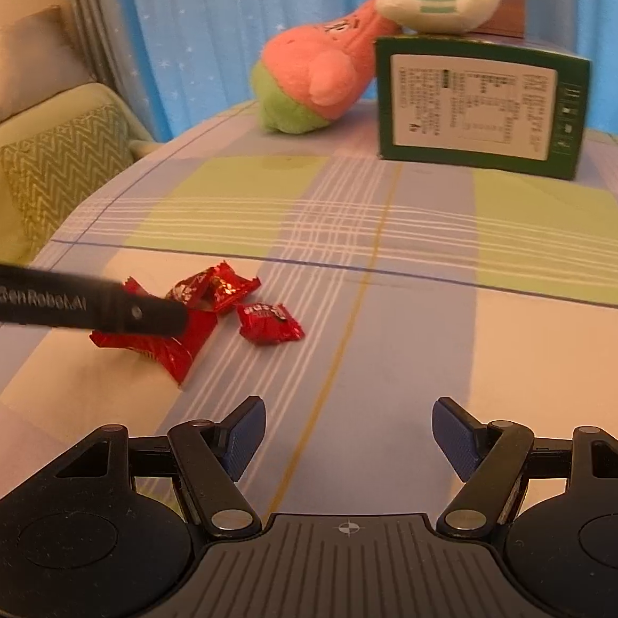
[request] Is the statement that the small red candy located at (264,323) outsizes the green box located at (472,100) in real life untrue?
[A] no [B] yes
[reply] [B] yes
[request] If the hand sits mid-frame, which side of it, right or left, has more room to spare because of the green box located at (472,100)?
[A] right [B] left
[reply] [B] left
